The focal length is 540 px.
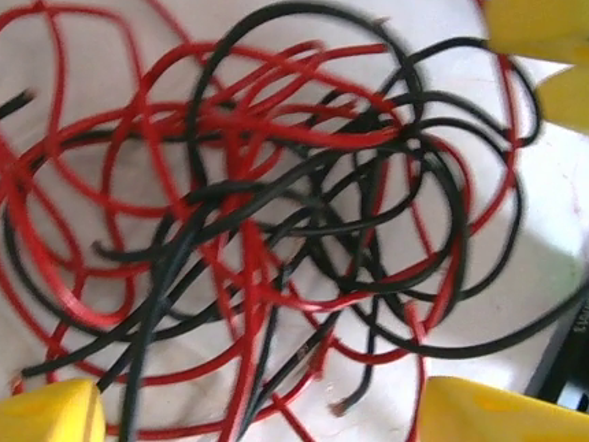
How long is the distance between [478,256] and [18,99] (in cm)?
20.3

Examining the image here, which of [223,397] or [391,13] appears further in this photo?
[391,13]

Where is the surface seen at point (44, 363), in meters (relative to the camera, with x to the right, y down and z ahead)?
(-0.070, 0.040, 0.147)

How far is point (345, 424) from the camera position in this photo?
199mm

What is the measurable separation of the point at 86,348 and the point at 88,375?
0.035 ft

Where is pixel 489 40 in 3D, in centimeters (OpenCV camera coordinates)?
(4.9, -4.5, 13.7)

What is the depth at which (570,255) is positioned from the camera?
0.965ft

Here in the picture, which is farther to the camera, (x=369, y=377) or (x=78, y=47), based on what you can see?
(x=369, y=377)

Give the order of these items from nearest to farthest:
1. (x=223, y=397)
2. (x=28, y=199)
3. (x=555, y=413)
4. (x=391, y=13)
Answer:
1. (x=555, y=413)
2. (x=28, y=199)
3. (x=223, y=397)
4. (x=391, y=13)

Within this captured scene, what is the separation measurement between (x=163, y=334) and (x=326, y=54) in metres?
0.13

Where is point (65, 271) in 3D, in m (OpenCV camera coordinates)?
(-0.069, 0.015, 0.157)

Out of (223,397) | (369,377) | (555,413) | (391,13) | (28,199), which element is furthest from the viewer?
(391,13)

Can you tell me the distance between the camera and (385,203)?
0.23 m

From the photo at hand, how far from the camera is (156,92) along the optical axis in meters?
0.19

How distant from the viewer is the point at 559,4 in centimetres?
11.4

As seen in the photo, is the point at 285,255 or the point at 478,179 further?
the point at 478,179

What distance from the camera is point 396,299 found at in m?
0.20

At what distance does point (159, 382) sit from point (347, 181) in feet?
0.32

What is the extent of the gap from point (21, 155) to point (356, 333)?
0.14 meters

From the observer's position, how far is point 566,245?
0.29 m

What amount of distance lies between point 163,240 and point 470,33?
20.8cm

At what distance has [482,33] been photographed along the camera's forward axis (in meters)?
0.29

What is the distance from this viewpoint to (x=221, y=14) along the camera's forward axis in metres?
0.21
